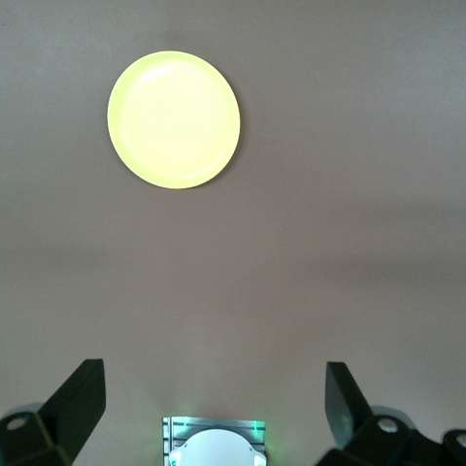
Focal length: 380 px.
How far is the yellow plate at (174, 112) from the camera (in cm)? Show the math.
Physical size ≈ 18.5 cm
Edge pixels: (173, 51), (173, 187)
Size in pixels = 187 - 51 = 136 px
Distance = focal length · physical size / size in pixels = 380 · 18.5 / 136 = 51.7 cm
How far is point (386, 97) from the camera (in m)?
0.525
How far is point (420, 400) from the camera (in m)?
0.688
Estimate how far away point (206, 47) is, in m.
0.509
